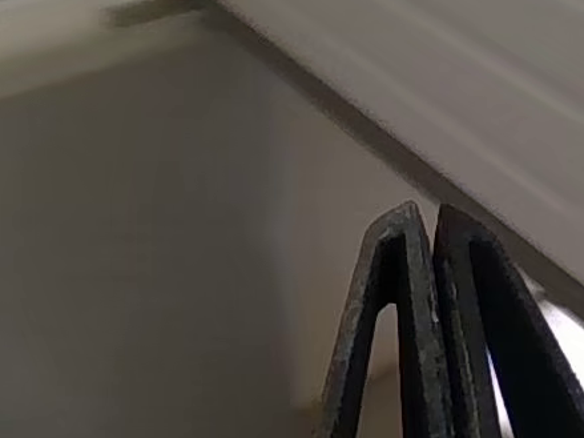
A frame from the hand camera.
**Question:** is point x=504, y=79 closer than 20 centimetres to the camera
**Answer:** nope

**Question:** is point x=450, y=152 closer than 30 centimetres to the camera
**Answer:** nope

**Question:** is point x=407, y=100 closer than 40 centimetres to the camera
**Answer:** nope

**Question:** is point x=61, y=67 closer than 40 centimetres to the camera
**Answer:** nope

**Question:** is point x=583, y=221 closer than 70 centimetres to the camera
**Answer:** yep

